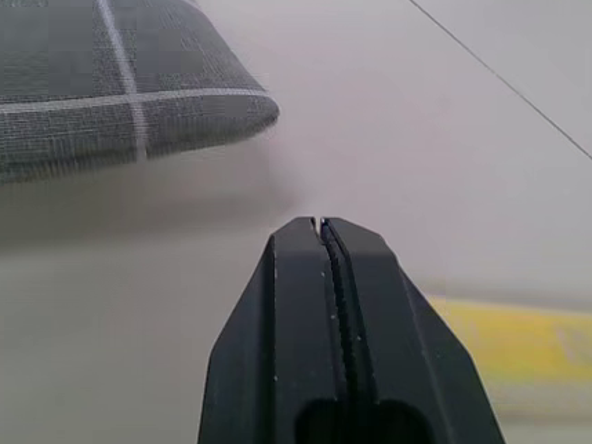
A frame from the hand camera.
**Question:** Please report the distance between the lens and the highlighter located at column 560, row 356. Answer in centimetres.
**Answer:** Around 14.0 centimeters.

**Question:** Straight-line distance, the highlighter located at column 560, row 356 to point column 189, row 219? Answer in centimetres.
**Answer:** Best guess: 9.8 centimeters.

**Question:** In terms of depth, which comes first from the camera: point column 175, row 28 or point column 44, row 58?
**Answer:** Pretty sure it's point column 44, row 58.

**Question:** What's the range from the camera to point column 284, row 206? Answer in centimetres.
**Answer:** Somewhere near 14.4 centimeters.

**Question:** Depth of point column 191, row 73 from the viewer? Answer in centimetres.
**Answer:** I'd say 13.2 centimeters.

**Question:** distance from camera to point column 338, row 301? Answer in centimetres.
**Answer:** Estimated at 7.2 centimeters.

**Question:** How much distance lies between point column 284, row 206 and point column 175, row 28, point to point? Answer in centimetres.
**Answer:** ~5.6 centimeters

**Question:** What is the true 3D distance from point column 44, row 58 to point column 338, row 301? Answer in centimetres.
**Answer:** Somewhere around 9.0 centimeters.

